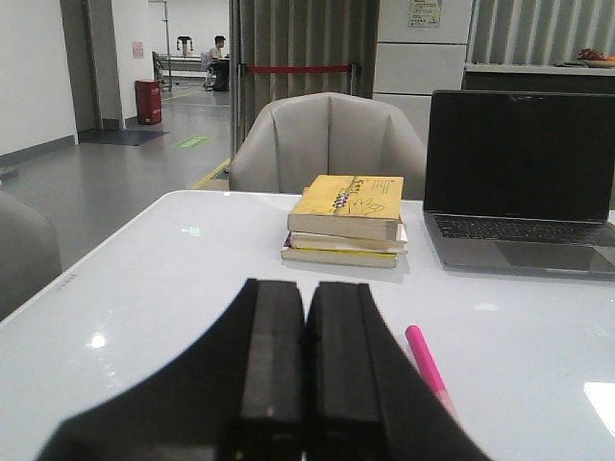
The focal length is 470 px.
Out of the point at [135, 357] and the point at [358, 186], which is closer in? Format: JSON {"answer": "point at [135, 357]"}
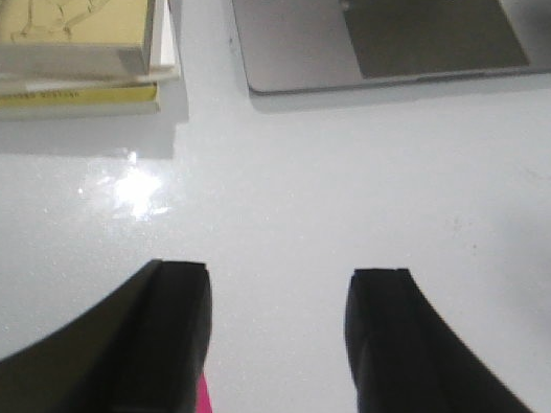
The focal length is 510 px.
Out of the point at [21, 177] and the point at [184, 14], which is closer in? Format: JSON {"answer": "point at [21, 177]"}
